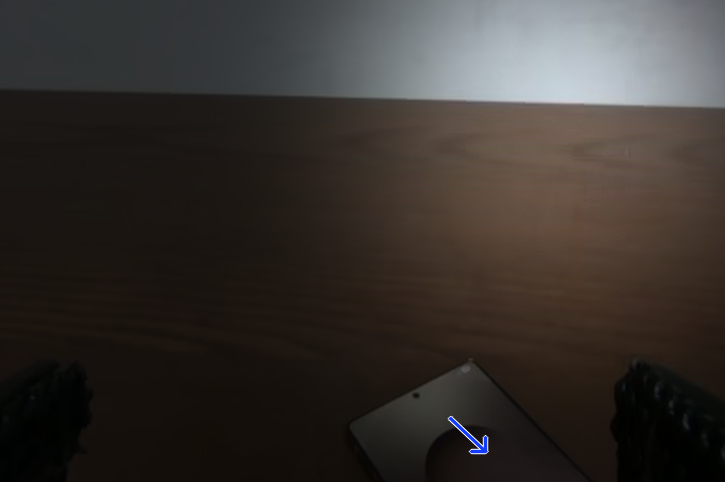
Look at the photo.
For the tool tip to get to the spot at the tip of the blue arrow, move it 59 mm to the right, 148 mm down and 113 mm forward.
